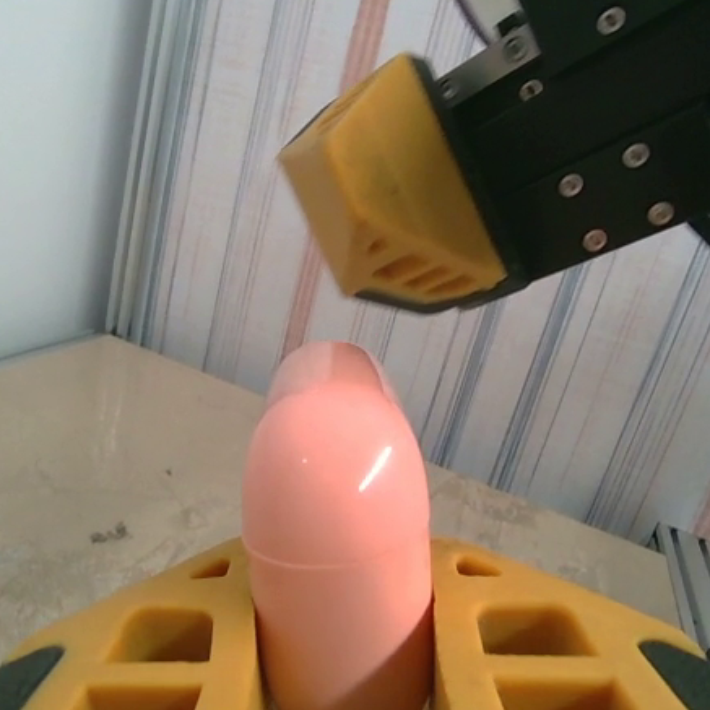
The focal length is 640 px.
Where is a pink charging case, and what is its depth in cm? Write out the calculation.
Pixel: (338, 538)
Opposite edges: (242, 540), (429, 535)
Apparent size = √((429 - 242)² + (540 - 535)²) = 187 px
Physical size ≈ 2.0 cm
Distance = focal length × physical size / apparent size = 640 × 2.0 / 187 = 6.8 cm
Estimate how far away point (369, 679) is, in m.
0.066
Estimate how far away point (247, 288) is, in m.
0.829
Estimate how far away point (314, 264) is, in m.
0.790
